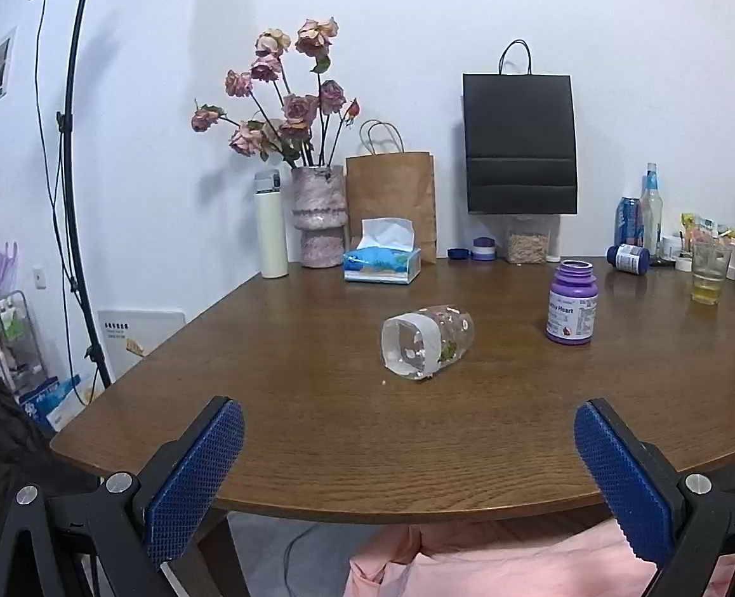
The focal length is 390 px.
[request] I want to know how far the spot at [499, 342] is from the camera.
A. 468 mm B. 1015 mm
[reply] A. 468 mm
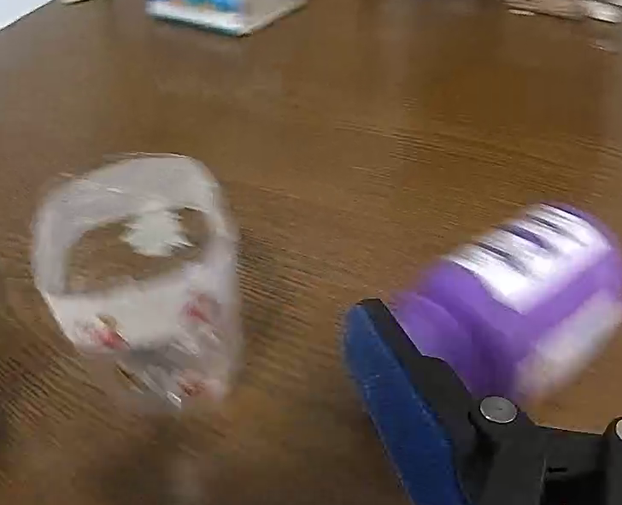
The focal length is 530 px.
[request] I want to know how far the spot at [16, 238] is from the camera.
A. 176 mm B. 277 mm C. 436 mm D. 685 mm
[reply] B. 277 mm
